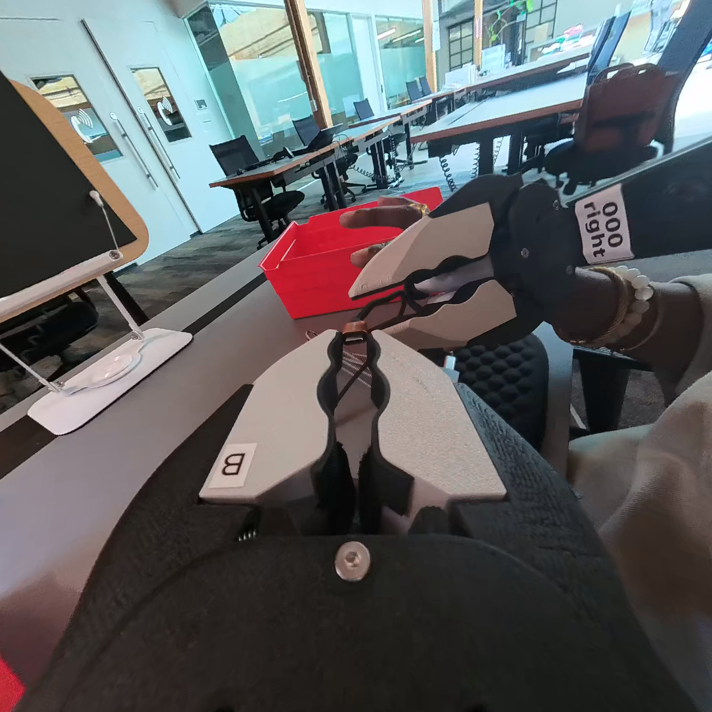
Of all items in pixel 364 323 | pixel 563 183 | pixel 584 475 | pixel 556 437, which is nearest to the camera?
pixel 364 323

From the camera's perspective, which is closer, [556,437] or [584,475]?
[584,475]

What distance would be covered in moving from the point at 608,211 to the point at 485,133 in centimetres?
171.7

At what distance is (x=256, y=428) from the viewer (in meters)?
0.079

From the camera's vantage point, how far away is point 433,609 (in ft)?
0.144

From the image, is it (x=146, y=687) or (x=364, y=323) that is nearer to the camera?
(x=146, y=687)

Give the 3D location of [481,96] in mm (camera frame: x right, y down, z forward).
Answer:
(1037, -2147, 2476)

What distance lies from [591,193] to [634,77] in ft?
6.354

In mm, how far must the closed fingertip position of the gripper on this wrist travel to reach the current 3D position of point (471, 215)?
91

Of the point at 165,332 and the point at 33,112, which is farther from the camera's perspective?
the point at 165,332

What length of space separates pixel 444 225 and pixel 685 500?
198mm

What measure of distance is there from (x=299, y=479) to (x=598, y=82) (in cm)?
216.5

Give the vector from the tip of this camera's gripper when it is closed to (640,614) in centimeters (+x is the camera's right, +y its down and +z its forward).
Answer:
(14.0, 13.7, 0.3)

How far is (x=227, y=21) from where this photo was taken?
4.136 m

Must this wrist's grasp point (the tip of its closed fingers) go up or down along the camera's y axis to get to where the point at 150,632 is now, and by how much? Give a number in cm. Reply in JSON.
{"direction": "down", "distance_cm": 4.8}

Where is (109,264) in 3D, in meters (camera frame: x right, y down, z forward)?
(-0.357, -0.133, 0.433)

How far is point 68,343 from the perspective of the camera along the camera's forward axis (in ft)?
4.808

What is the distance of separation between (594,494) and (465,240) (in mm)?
192

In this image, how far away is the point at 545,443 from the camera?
0.240 meters

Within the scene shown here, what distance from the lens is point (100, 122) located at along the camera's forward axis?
3.600 m

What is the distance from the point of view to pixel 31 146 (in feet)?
1.264

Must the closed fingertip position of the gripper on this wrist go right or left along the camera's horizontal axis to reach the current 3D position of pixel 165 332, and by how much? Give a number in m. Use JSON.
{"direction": "left", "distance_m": 0.363}

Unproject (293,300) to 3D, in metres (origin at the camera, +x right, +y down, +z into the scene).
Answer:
(-0.098, -0.087, 0.467)

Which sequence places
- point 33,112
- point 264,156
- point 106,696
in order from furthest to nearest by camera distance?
point 264,156, point 33,112, point 106,696

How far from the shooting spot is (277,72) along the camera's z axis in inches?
189.55

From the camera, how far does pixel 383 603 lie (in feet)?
0.147

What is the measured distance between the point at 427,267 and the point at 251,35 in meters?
6.560
